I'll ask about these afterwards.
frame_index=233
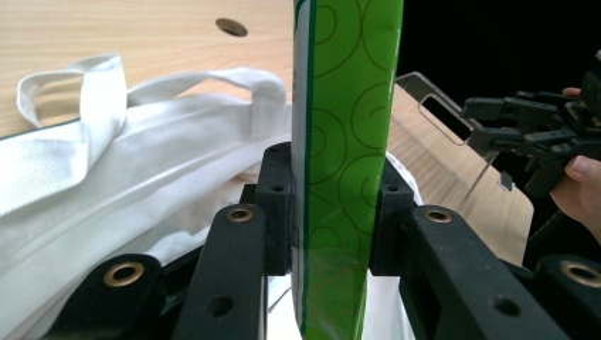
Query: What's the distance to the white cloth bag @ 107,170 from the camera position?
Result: 161 millimetres.
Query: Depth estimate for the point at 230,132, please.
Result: 214 millimetres.
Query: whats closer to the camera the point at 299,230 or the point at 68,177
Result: The point at 299,230.
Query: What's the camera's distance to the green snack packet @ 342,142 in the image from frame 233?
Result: 77 millimetres.
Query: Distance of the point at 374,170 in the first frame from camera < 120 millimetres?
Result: Yep.
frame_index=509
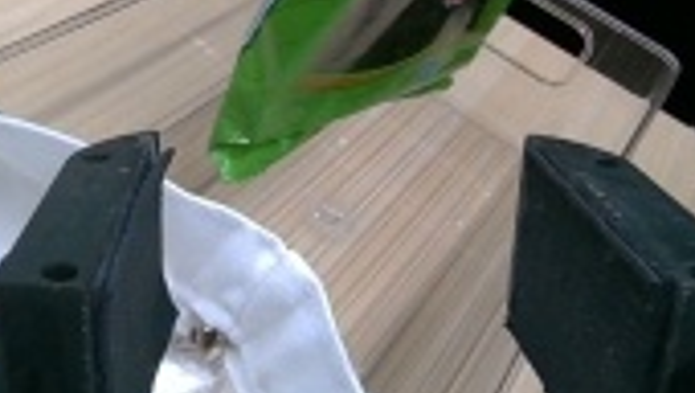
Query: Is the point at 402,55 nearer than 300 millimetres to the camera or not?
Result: Yep.
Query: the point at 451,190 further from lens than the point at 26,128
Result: Yep.
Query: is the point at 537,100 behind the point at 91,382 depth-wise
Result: Yep.
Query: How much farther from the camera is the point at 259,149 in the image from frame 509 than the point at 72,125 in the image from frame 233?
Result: 48 millimetres.
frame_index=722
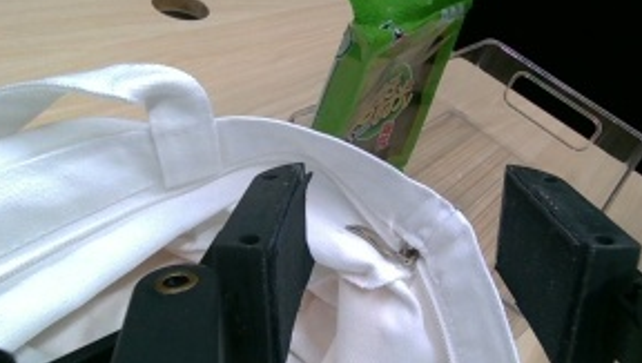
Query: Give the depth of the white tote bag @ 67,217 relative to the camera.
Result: 185 millimetres.
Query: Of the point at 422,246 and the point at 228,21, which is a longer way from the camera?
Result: The point at 228,21.
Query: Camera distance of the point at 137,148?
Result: 192 millimetres.
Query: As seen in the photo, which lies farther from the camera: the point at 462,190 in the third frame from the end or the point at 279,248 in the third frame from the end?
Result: The point at 462,190 in the third frame from the end.
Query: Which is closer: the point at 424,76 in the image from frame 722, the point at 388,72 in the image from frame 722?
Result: The point at 388,72 in the image from frame 722.
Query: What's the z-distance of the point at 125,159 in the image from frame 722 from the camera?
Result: 192 millimetres.
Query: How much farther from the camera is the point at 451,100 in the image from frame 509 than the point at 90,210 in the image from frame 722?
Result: 256 millimetres.
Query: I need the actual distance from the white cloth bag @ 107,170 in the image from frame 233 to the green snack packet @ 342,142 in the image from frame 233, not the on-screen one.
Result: 140 millimetres.
